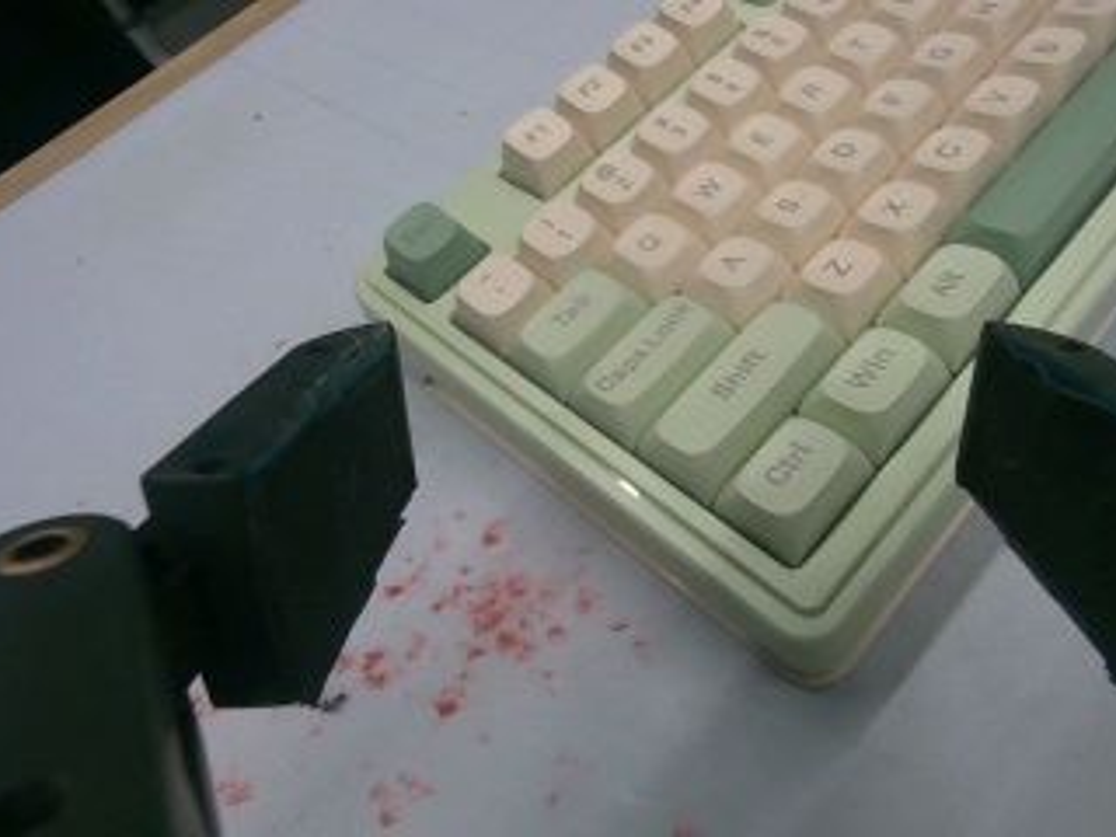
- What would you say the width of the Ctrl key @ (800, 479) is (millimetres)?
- 21 millimetres
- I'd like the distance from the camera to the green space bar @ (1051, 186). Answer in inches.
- 5.7 inches
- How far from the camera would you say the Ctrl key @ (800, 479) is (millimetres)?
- 123 millimetres
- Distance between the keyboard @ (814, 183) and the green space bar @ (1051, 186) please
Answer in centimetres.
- 4.6 centimetres
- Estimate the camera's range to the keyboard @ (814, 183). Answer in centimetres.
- 16.2 centimetres
